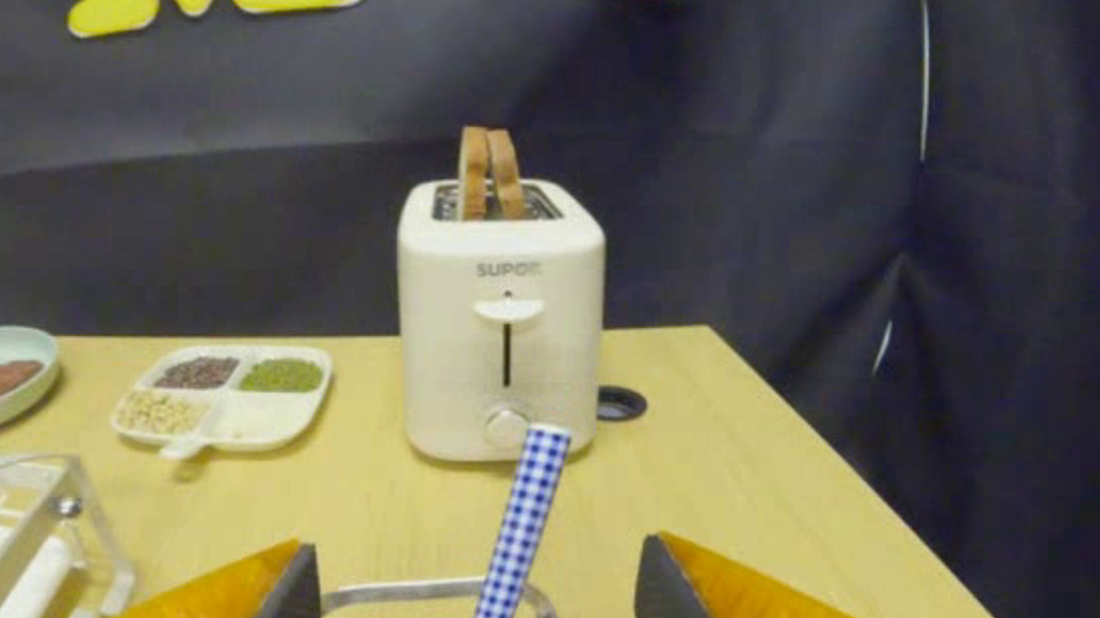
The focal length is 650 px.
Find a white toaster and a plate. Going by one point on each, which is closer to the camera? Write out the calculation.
White toaster: at (498, 278), depth ≈ 33.8 cm
Plate: at (248, 419), depth ≈ 43.5 cm
Compare the depths: 33.8 < 43.5
Closer to the camera: white toaster
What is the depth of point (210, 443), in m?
0.40
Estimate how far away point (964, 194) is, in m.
0.60
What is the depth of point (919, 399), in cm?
68.9
